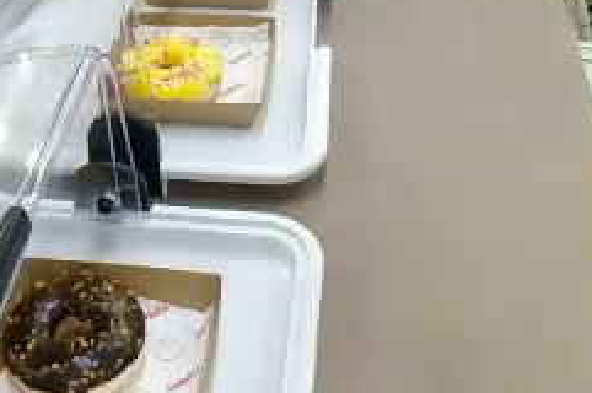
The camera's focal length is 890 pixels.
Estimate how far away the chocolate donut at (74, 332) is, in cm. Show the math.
Real span ≈ 9.2 cm
Edges: (25, 386), (124, 287)
Span in the image = √((124 − 25)² + (386 − 287)²) = 140 px
Distance = focal length × real span ÷ span in the image = 890 × 9.2 ÷ 140 = 58.5 cm
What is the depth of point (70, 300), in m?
0.573
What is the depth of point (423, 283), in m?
0.677
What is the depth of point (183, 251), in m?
0.654
